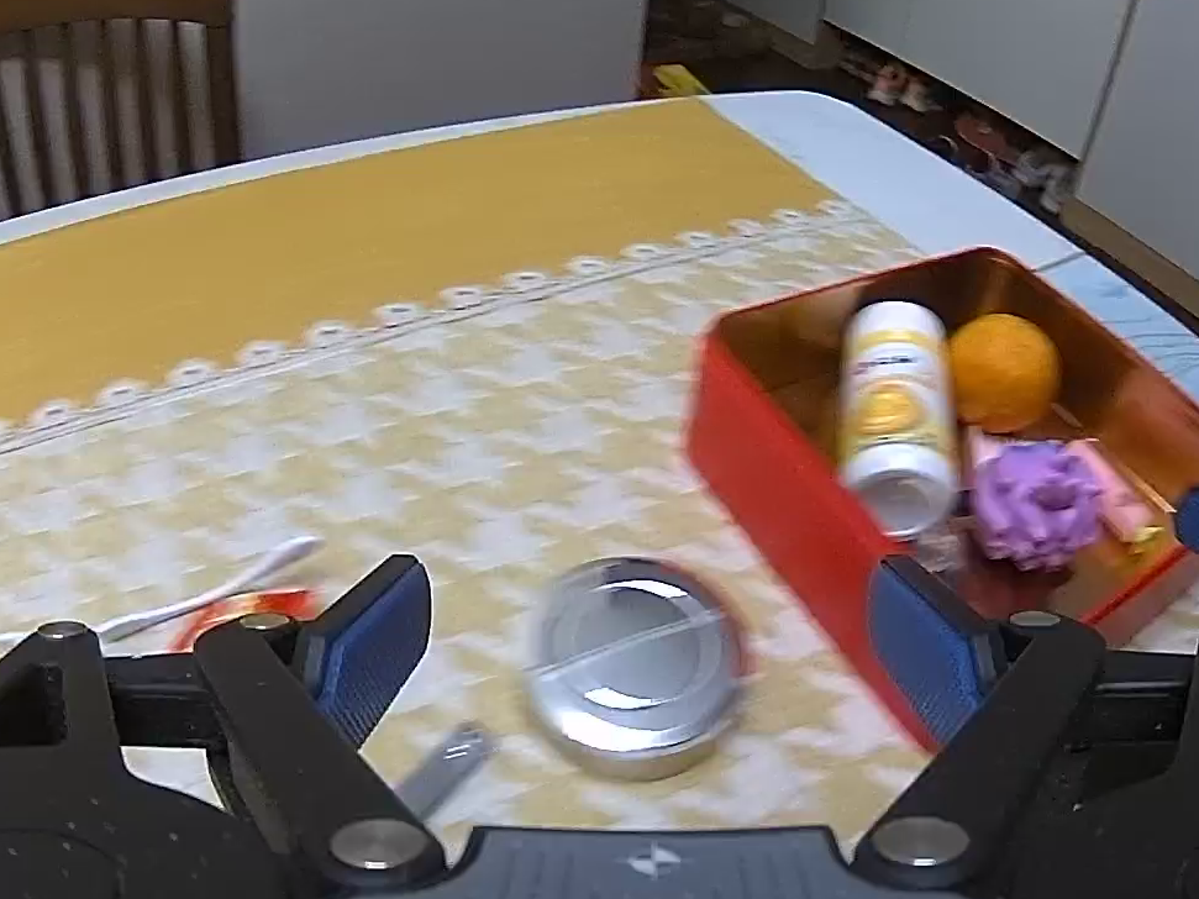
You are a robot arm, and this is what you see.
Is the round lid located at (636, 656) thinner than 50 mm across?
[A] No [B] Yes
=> A
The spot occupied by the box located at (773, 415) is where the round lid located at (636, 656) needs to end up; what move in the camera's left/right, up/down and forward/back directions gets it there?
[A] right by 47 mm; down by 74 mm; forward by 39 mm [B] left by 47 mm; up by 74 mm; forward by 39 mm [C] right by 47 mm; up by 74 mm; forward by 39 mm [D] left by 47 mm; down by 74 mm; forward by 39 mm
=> C
